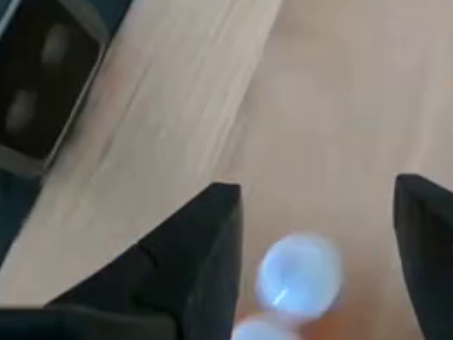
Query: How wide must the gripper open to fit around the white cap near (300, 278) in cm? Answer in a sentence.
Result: The span of the white cap near (300, 278) from edge to edge is 1.7 centimeters.
